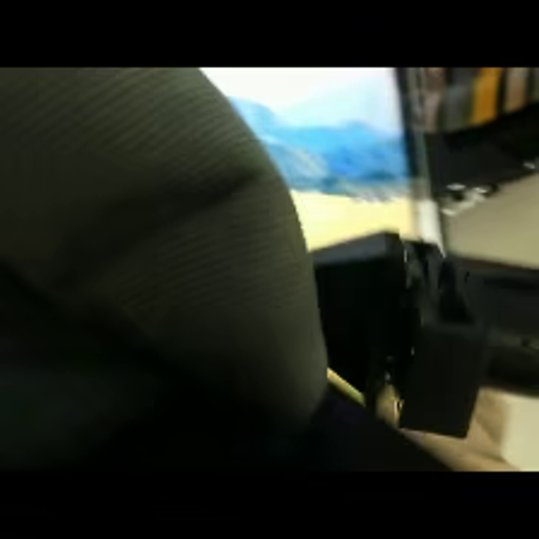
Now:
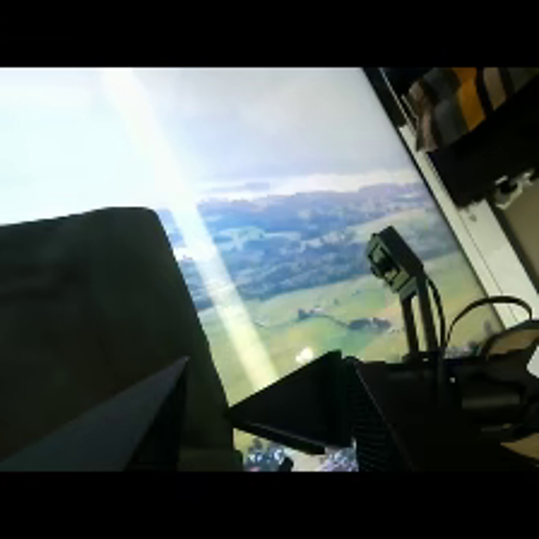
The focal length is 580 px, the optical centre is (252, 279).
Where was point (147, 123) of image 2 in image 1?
out of view
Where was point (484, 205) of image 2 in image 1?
[430, 206]
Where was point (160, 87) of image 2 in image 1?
out of view
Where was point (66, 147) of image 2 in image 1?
out of view
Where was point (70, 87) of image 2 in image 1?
out of view
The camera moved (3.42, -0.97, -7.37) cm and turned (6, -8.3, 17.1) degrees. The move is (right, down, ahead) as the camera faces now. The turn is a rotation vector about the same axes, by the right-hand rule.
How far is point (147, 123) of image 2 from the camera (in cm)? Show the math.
Match in image 1: out of view, so can't triangulate
Depth by eye ≈ 58.4 cm
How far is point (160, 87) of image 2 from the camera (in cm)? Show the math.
Match in image 1: out of view, so can't triangulate
Depth by eye ≈ 61.5 cm
